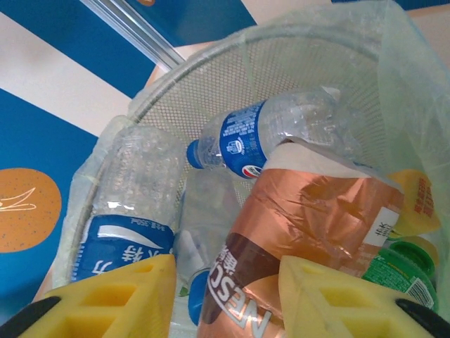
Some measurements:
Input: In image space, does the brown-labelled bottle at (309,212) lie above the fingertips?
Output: Yes
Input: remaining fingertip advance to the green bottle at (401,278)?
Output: 5.0 centimeters
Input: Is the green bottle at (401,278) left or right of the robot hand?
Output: Right
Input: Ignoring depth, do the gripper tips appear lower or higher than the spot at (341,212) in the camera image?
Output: Lower
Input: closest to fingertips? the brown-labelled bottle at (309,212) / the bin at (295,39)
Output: The brown-labelled bottle
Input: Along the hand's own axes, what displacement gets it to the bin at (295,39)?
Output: 4.1 centimeters right, 6.8 centimeters up, 11.3 centimeters forward
